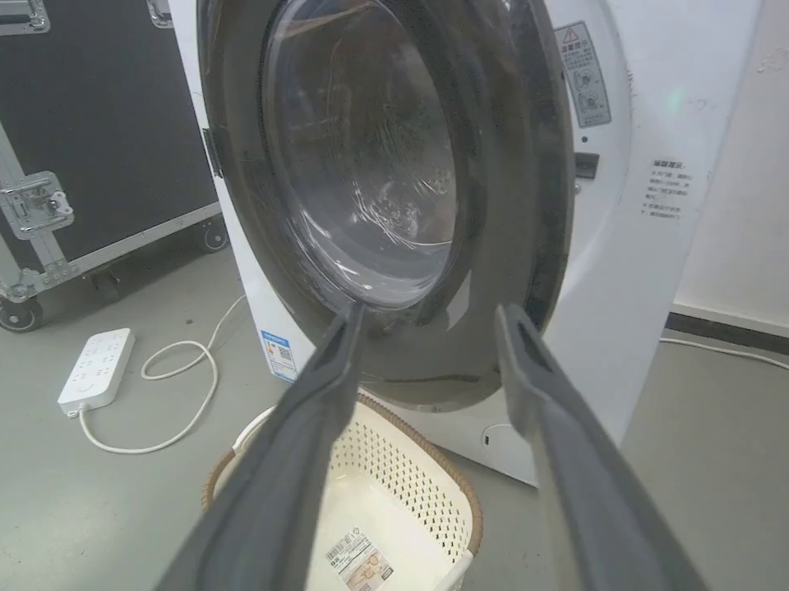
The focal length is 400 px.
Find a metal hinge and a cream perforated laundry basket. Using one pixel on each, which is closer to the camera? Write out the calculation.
Metal hinge: at (39, 212), depth ≈ 88.5 cm
Cream perforated laundry basket: at (400, 514), depth ≈ 57.4 cm
Depths: 57.4 < 88.5
Closer: cream perforated laundry basket
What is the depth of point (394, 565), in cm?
52.1
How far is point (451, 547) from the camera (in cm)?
49.8
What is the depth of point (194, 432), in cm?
72.4
